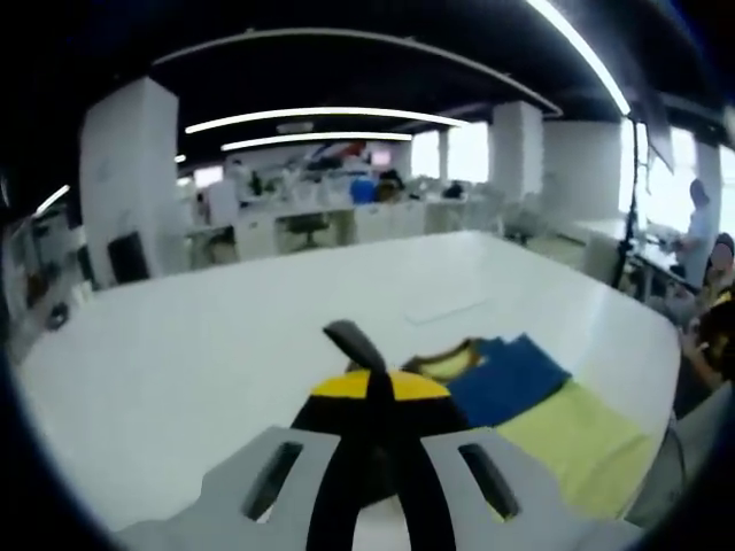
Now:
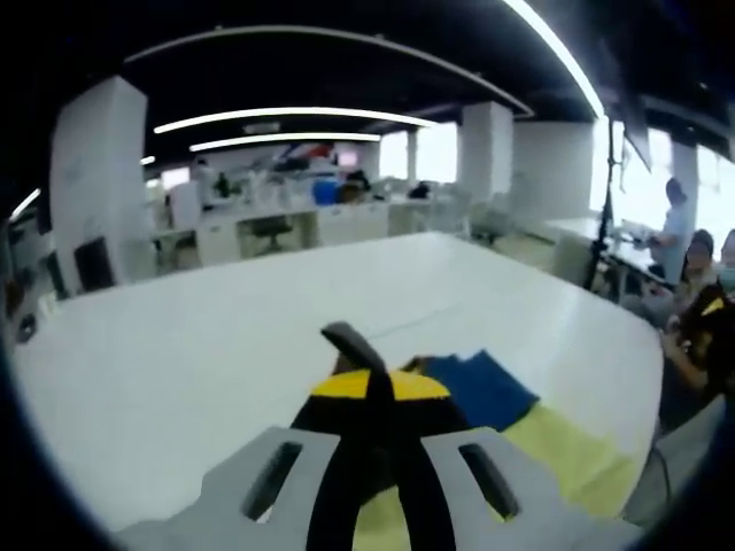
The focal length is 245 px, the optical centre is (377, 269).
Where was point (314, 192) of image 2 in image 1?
[351, 190]
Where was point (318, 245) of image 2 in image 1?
[355, 242]
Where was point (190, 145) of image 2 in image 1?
[222, 144]
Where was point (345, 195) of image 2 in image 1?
[381, 194]
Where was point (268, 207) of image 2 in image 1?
[306, 204]
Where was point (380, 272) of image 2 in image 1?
[426, 267]
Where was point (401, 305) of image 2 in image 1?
[448, 296]
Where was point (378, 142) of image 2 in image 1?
[410, 142]
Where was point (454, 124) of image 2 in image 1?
[484, 123]
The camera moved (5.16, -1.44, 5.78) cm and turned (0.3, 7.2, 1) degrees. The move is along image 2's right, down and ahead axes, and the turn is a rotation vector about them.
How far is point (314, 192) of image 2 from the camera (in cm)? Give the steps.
Same point in image 1: (351, 190)
Lens distortion: small
Corrected for the turn = (351, 190) rotated by (-0.3, -7.2, -1) degrees = (318, 190)
Shift in x = 318 - 314 = 4 px, too small to triangulate
Depth ≈ 231.3 cm
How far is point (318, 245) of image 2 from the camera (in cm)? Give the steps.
Same point in image 1: (355, 242)
Lens distortion: small
Corrected for the turn = (355, 242) rotated by (-0.3, -7.2, -1) degrees = (323, 243)
Shift in x = 323 - 318 = 5 px, too small to triangulate
Depth ≈ 235.2 cm
